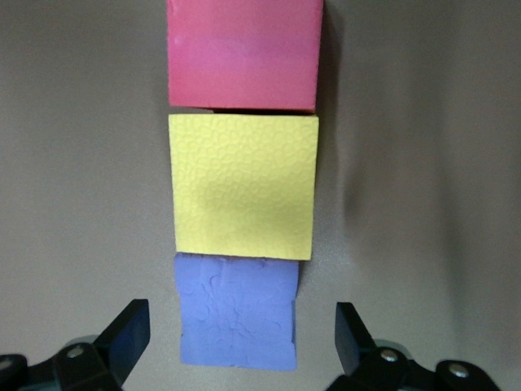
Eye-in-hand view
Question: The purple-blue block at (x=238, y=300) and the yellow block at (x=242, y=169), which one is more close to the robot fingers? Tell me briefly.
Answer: The purple-blue block is the nearer one.

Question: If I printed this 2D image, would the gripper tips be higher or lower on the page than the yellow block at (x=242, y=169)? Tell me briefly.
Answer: The gripper tips are lower in the 2D image.

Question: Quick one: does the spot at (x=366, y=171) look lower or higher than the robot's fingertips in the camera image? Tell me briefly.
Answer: The spot at (x=366, y=171) is higher in the camera image.

